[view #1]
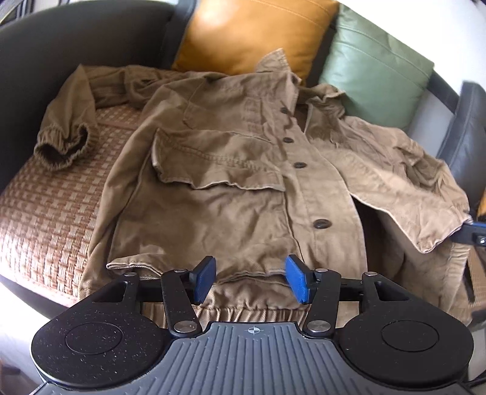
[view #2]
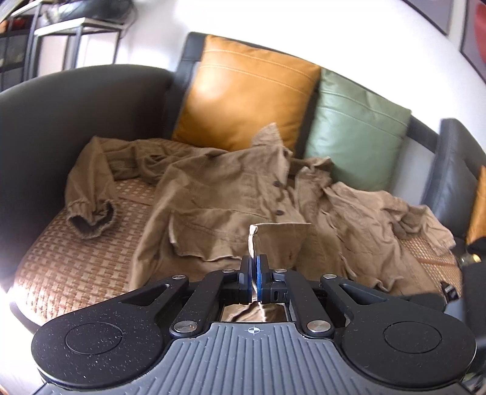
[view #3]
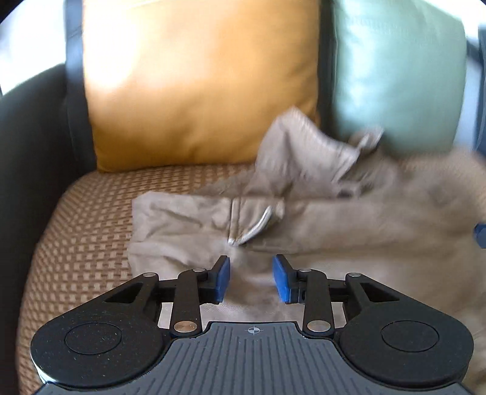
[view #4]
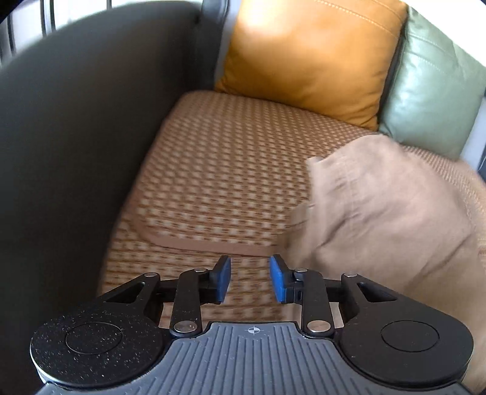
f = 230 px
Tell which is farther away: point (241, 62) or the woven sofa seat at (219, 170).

Point (241, 62).

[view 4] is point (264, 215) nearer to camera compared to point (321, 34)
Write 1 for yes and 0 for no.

1

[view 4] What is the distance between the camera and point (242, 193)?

Roughly 29.5 centimeters.

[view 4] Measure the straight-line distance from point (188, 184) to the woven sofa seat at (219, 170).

Roughly 5.0 centimeters.

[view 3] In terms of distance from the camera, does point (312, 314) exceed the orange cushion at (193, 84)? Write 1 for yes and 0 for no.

0

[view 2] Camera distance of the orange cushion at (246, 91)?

Roughly 64.5 centimeters.

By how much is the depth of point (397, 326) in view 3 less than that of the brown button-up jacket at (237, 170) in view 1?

21.6 centimeters.

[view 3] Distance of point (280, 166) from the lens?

Roughly 28.8 centimeters.

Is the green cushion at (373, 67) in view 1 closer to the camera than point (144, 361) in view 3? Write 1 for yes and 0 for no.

0

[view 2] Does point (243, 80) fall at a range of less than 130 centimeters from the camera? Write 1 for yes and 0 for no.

1

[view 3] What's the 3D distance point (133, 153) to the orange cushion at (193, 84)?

Roughly 15.8 centimeters.

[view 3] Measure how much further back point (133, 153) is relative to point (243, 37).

Roughly 7.9 centimeters.

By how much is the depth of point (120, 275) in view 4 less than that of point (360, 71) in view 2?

53.0 centimeters.

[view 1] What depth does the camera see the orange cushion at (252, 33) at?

Roughly 49.6 centimeters.

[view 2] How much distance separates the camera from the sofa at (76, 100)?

Roughly 33.6 centimeters.

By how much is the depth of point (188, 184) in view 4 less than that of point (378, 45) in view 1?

19.5 centimeters.

